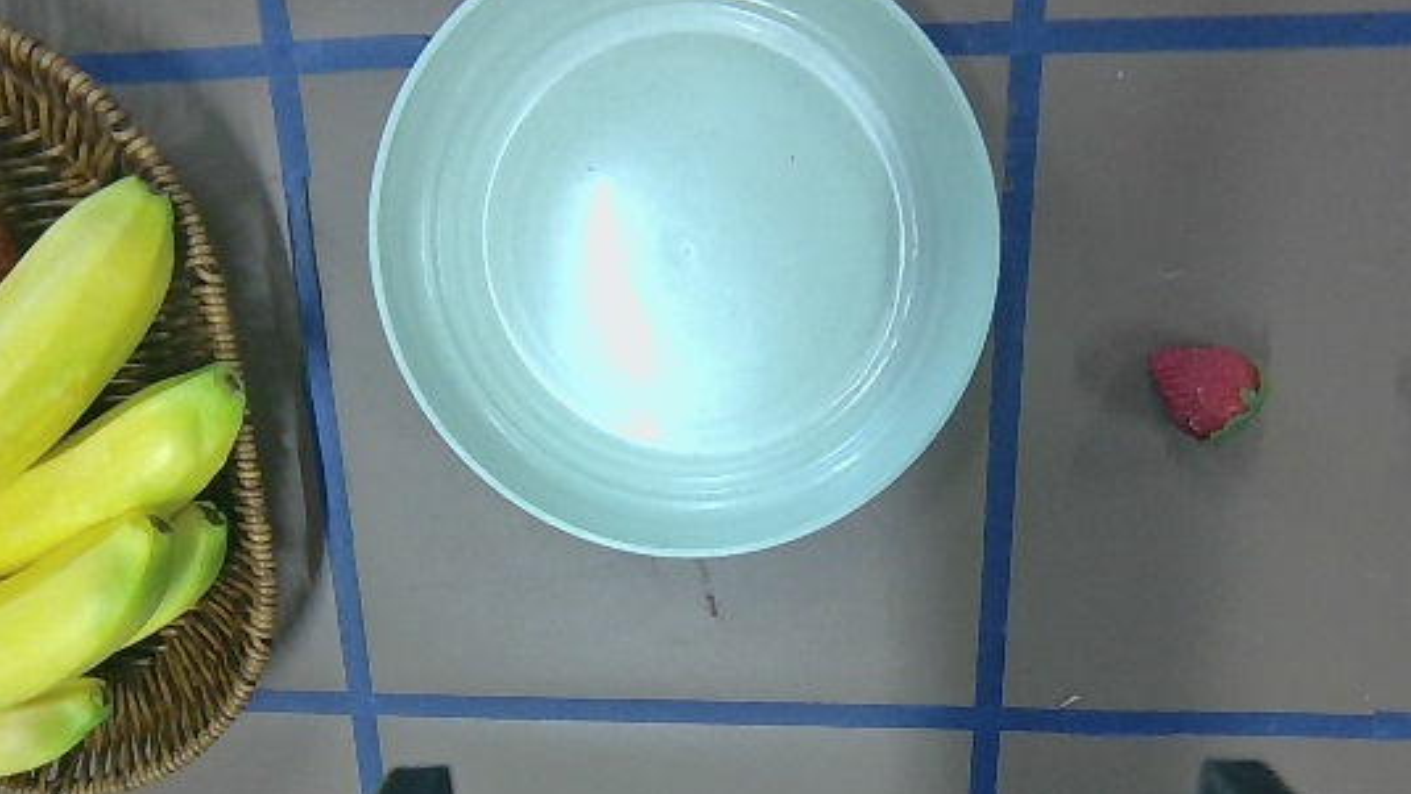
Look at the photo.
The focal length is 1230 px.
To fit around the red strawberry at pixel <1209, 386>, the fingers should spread 31 mm.
